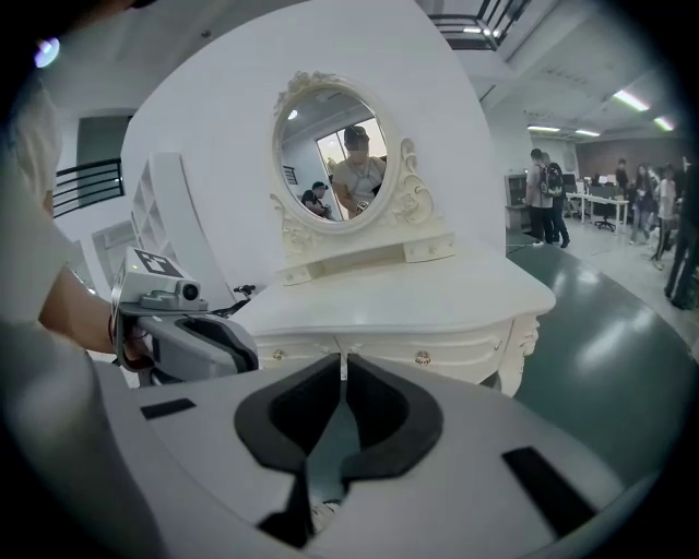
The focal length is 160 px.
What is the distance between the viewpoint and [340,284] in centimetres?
57.1

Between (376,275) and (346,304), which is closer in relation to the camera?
(346,304)

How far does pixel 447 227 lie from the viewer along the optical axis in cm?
56.4

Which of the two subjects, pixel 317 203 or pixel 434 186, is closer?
pixel 434 186

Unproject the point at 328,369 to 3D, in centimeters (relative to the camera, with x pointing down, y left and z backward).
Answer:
(5.5, 1.3, -9.0)

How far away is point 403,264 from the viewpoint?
55.9 cm

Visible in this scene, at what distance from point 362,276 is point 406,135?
54.1 cm

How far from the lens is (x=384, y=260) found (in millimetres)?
605

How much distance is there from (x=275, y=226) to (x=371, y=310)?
0.64 metres

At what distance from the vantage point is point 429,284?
1.316 feet

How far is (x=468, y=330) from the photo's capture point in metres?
0.25

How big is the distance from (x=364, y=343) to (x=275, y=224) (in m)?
0.68

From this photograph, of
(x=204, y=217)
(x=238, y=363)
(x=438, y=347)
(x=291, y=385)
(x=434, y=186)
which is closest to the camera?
(x=291, y=385)

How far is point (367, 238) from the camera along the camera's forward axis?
2.127ft

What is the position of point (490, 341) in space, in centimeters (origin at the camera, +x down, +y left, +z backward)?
(12.8, -27.8, -25.4)

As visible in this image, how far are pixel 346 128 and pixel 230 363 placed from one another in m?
0.80

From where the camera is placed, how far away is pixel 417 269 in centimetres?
49.7

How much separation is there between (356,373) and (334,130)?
0.81 m

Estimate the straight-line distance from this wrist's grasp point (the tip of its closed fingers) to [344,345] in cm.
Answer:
31.4

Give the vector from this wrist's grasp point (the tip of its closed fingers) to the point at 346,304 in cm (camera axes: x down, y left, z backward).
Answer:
(2.1, 0.1, -33.4)

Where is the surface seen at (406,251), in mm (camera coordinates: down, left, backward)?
(-83, -191, -531)

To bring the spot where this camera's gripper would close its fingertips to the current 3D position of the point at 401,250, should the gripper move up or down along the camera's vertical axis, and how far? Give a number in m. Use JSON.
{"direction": "up", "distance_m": 0.144}

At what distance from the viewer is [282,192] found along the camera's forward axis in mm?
646

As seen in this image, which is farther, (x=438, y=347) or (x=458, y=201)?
(x=458, y=201)

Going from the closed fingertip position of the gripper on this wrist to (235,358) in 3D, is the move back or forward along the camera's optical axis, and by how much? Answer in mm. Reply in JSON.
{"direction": "back", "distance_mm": 19}

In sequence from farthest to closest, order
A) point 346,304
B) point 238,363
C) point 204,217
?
point 204,217
point 346,304
point 238,363

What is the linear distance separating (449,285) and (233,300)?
138.7 cm
